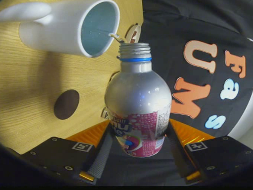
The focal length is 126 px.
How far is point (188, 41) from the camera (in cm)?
89.0
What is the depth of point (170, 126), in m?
0.12
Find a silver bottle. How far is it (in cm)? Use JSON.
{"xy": [138, 98], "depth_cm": 9.2}
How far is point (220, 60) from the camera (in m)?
0.85
